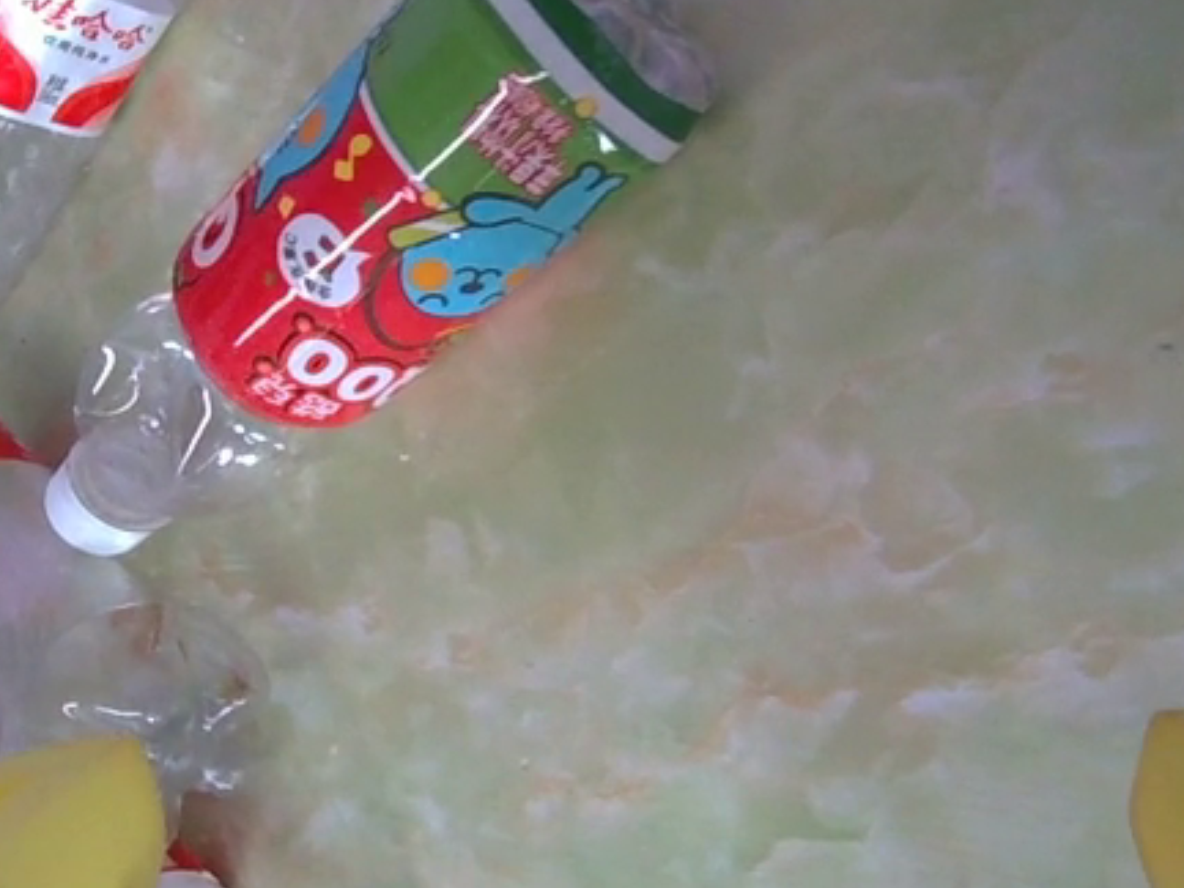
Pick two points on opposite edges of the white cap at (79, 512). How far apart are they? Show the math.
True size ≈ 2.7 cm
Edges: (47, 485), (124, 550)
Size in pixels = sqrt((124 - 47)^2 + (550 - 485)^2) = 101 px
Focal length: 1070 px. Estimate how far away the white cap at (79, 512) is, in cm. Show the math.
Distance = focal length * true size / size in pixels = 1070 * 2.7 / 101 = 28.6 cm
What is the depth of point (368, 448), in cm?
28.5
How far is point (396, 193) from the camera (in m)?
0.21
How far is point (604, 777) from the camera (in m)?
0.24
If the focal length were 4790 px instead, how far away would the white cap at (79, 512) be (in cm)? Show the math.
Distance = focal length * true size / size in pixels = 4790 * 2.7 / 101 = 128.0 cm
